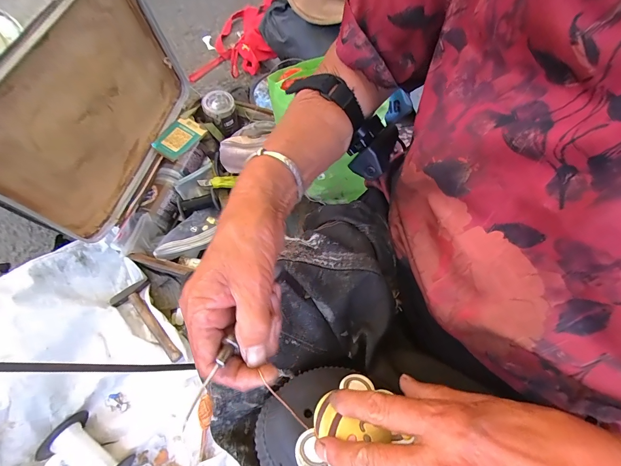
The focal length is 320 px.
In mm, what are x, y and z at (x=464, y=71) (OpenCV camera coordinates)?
(99, -104, 204)

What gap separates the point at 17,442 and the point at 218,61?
3.593 ft

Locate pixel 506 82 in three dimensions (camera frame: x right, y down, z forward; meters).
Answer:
(0.111, -0.085, 0.179)

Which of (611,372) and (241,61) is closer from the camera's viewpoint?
(611,372)

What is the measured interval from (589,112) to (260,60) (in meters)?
0.976

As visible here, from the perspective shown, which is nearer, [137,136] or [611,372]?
[611,372]

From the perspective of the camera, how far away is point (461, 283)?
9.68 inches

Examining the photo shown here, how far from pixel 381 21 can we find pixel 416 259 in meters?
0.207

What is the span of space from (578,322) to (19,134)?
82.5 centimetres

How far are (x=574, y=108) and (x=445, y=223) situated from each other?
112 millimetres

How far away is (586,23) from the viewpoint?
0.129 meters

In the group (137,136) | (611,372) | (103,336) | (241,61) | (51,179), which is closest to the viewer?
(611,372)

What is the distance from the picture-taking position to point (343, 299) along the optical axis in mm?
304

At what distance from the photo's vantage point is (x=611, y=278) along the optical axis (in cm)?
15.7

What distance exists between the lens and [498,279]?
0.713 ft

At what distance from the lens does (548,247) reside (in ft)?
0.595

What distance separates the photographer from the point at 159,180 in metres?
0.807

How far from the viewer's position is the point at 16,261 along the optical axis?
0.873m

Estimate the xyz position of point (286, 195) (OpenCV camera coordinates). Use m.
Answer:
(-0.019, -0.031, 0.260)

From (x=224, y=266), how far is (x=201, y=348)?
55 mm

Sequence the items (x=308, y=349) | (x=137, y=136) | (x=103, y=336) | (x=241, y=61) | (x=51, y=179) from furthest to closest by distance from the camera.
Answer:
(x=241, y=61) → (x=137, y=136) → (x=103, y=336) → (x=51, y=179) → (x=308, y=349)

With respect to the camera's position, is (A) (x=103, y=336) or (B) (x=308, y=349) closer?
(B) (x=308, y=349)

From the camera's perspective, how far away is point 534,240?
0.627ft
